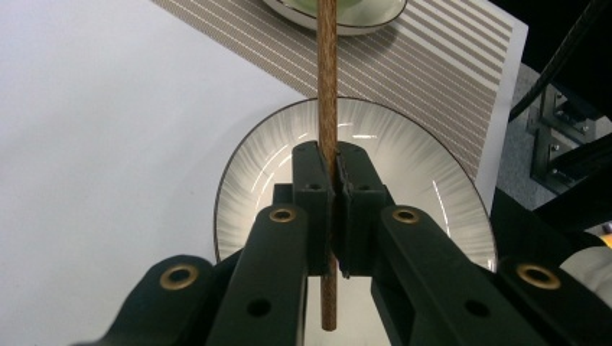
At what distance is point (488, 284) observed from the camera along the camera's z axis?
0.056 m

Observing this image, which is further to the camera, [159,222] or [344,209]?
[159,222]

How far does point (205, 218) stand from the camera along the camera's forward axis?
203 millimetres

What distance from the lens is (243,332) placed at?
47mm

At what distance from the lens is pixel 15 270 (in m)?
0.165

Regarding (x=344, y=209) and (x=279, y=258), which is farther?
(x=344, y=209)

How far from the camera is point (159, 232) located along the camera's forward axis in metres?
0.191

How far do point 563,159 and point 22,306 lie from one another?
175.1 centimetres

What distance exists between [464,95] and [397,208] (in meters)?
0.295

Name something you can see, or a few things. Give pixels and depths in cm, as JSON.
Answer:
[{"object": "wooden chopstick", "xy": [326, 87], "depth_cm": 9.9}]

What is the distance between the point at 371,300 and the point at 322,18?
0.167 meters

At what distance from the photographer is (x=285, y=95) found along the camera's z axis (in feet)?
0.859

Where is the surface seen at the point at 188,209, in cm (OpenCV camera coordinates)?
(-7.6, 2.4, 20.2)

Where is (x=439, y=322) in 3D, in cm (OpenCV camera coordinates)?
(2.2, 2.4, 5.1)

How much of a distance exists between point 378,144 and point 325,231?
167mm

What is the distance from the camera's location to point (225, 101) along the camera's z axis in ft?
0.800

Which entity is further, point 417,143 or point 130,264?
point 417,143

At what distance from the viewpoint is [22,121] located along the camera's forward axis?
0.648ft
